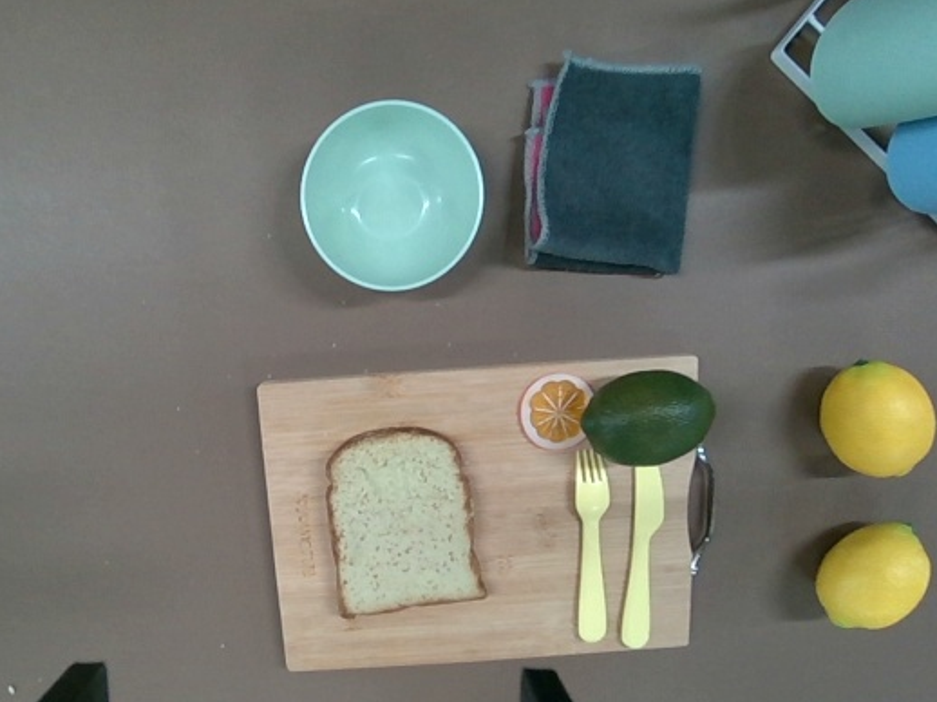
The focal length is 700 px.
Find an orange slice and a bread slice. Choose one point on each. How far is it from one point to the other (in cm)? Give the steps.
Orange slice: at (556, 398), depth ≈ 52.0 cm
Bread slice: at (400, 491), depth ≈ 53.7 cm
Offset in the image plane ≈ 13.4 cm
Depth offset = 53.7 - 52.0 = 1.7 cm
Straight-line distance = √(offset in the image plane² + depth offset²) = √(13.4² + 1.7²) = 13.5 cm
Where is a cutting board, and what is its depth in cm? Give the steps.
Pixel: (520, 482)
Opposite edges: (477, 369), (495, 658)
Span in pixels = √((495 - 477)² + (658 - 369)²) = 290 px
Actual span ≈ 23.7 cm
Distance from the camera = focal length · actual span / span in pixels = 700 · 23.7 / 290 = 57.2 cm
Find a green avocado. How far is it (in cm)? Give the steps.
Pixel: (648, 417)
Opposite edges: (583, 417), (713, 417)
Span in pixels = 713 - 583 = 130 px
Actual span ≈ 8.4 cm
Distance from the camera = focal length · actual span / span in pixels = 700 · 8.4 / 130 = 45.2 cm
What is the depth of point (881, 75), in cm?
40.9
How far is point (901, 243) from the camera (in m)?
0.51
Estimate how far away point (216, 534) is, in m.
0.56
